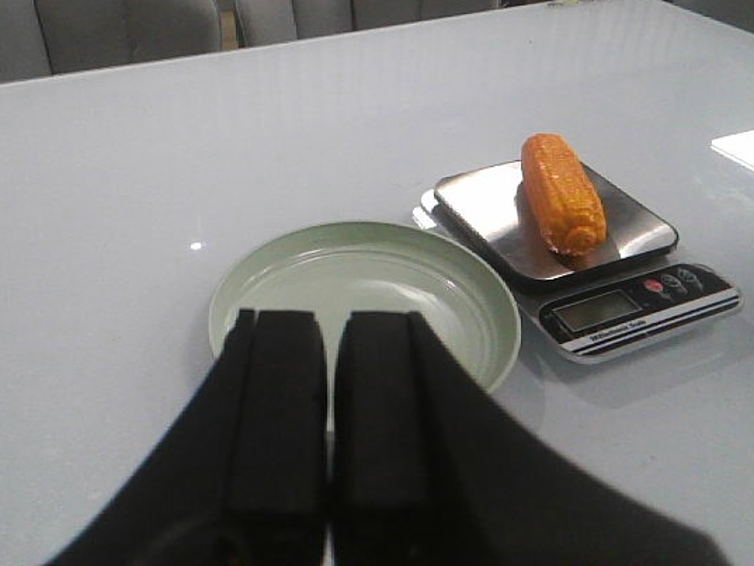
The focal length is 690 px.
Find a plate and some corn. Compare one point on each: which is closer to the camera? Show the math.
Plate: pixel (326, 270), depth ≈ 50.6 cm
Corn: pixel (566, 207), depth ≈ 45.4 cm
Depths: 45.4 < 50.6
Closer: corn
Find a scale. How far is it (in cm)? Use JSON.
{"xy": [610, 302], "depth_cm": 45.3}
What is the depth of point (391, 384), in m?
0.096
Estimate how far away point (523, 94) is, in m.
0.789
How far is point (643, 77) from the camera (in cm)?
82.5
